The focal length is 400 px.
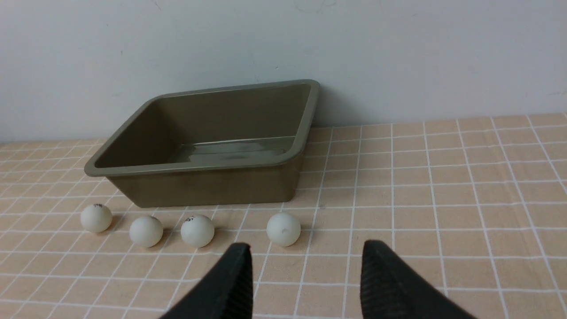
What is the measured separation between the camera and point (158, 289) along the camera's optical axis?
468mm

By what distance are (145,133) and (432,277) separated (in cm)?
48.4

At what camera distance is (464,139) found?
1.876 ft

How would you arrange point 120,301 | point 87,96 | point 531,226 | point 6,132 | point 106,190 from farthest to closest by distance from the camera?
1. point 6,132
2. point 87,96
3. point 106,190
4. point 120,301
5. point 531,226

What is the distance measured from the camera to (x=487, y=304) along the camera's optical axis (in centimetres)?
36.7

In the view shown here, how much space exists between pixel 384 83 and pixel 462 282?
328 mm

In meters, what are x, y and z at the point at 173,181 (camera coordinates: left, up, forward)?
(0.157, -0.020, 0.531)

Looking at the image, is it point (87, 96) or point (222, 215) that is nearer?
point (222, 215)

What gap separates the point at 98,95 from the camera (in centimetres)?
76.8

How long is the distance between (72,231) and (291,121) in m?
0.370

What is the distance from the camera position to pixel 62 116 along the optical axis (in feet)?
2.711

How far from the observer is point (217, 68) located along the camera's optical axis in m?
0.667

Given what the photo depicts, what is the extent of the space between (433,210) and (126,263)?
1.264 feet

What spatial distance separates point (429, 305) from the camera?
8.0 cm

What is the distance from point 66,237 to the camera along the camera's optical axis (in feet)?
1.913

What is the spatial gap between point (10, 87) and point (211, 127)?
450mm

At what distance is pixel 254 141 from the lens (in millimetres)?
691

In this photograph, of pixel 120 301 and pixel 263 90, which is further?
pixel 263 90

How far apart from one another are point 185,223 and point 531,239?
38.4 centimetres

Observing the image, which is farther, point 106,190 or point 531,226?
point 106,190

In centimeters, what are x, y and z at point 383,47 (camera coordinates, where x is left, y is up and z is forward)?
(-13.1, 17.2, 58.0)

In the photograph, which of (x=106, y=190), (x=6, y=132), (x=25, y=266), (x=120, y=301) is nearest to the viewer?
(x=120, y=301)

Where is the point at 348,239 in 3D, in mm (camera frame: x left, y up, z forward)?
(-65, -85, 466)
